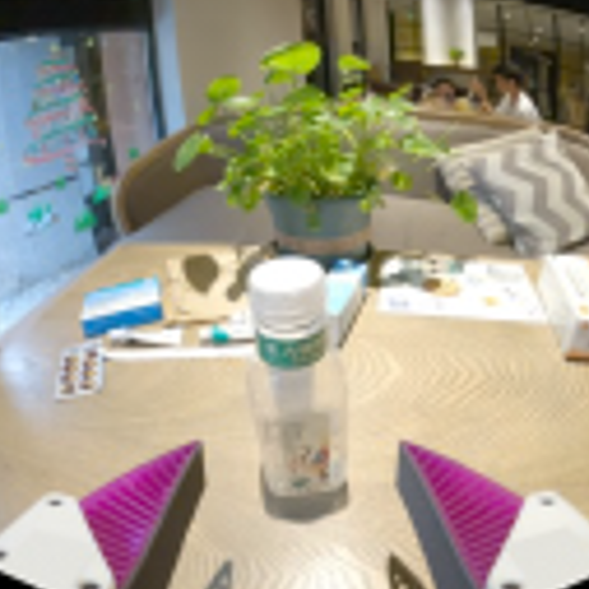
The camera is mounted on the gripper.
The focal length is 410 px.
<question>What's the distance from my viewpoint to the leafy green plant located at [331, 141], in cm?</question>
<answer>Approximately 42.0 cm</answer>
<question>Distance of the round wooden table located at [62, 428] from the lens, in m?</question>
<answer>Approximately 0.323 m</answer>
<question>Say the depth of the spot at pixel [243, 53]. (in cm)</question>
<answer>Approximately 208.8 cm</answer>
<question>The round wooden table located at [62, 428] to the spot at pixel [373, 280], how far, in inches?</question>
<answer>Approximately 15.8 in</answer>
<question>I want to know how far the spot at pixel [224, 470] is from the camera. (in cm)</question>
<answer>Approximately 28.7 cm</answer>
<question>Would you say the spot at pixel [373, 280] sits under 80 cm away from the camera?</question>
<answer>Yes</answer>
